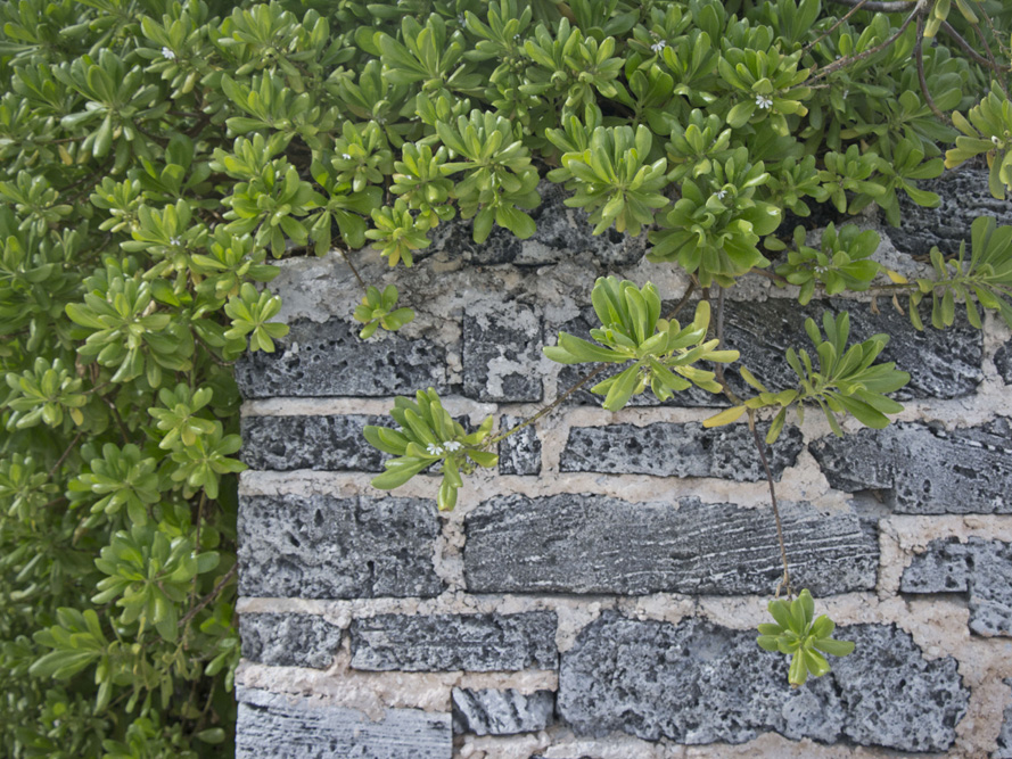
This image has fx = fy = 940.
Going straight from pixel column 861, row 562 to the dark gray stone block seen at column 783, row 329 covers 318 millimeters.
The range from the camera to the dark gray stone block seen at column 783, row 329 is 1221 millimeters.
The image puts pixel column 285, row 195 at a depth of 1125 millimeters.
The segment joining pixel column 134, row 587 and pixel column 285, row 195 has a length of 524 millimeters.
